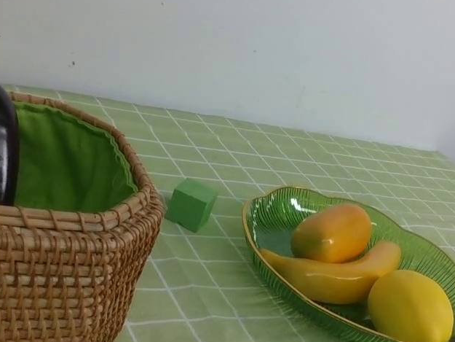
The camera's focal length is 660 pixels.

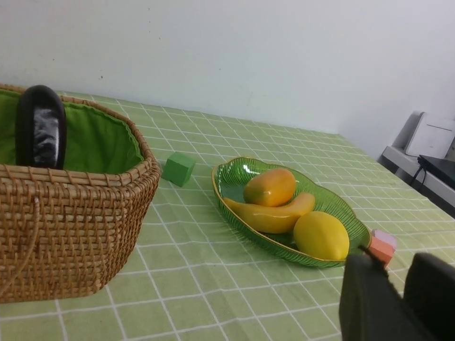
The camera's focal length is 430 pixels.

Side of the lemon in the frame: right.
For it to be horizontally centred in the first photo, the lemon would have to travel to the left.
